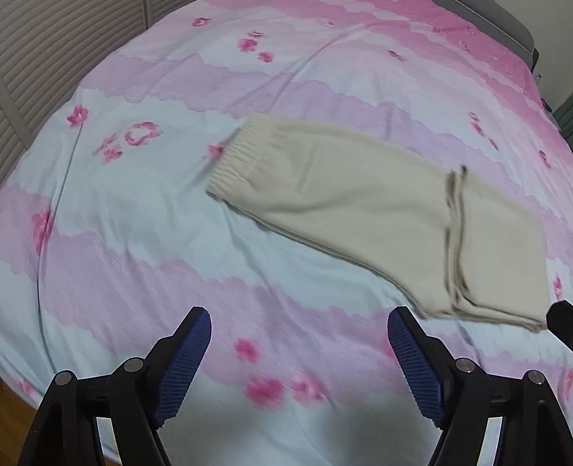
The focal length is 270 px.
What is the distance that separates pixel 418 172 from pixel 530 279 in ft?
1.022

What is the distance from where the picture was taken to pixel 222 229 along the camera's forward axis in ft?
1.106

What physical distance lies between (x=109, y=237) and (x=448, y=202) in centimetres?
50.3

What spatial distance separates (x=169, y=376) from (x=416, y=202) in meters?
0.395

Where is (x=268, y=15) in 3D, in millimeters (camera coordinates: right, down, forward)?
(-58, -603, 585)

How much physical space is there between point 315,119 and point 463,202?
28.1 cm

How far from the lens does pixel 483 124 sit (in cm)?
50.2

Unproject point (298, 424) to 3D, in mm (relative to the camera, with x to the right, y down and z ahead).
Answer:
(11, 205, 243)

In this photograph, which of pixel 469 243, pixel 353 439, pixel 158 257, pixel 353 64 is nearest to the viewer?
pixel 353 439

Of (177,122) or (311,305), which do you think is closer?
(311,305)

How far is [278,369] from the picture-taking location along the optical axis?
0.905 feet

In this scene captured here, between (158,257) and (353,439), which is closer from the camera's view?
(353,439)

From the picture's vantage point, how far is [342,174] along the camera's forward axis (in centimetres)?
37.7

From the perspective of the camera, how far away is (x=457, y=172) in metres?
0.426

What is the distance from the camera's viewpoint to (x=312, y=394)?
26.3 cm

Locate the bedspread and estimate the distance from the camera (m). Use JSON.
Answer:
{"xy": [133, 221], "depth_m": 0.313}

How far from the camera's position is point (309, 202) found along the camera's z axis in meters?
0.346

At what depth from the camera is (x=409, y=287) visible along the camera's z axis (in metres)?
0.318
